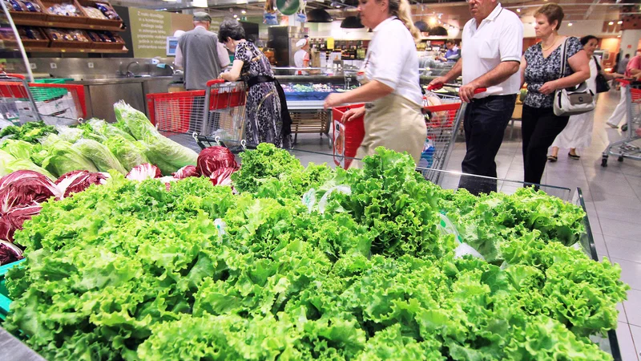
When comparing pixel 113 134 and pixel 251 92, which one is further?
pixel 251 92

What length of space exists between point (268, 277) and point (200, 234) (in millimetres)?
268

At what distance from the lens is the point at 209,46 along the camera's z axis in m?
5.87

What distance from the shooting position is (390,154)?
1.45m

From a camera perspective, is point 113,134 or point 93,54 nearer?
point 113,134

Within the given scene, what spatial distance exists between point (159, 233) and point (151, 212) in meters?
0.26

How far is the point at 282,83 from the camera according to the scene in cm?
732

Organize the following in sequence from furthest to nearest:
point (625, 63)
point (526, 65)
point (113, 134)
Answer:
point (625, 63), point (526, 65), point (113, 134)

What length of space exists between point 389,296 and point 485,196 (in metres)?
0.92

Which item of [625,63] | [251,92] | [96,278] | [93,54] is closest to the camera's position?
[96,278]

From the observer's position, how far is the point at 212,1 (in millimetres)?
10953

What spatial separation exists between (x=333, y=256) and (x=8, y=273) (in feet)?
3.04

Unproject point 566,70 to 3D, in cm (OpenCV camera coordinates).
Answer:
(207, -93, 342)

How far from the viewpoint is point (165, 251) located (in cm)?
109

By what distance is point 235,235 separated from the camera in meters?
1.26

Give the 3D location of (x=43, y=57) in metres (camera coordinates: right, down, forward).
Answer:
(-4.76, -2.11, 6.98)

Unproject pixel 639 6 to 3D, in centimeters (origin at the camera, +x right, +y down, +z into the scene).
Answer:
(1240, -674, 1577)

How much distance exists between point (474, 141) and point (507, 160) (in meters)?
3.71

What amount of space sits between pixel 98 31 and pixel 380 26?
24.3 ft

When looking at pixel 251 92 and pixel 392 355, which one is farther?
pixel 251 92

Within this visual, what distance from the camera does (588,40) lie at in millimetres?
5602

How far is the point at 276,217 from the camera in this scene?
129 centimetres

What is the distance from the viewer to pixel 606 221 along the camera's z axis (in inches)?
156
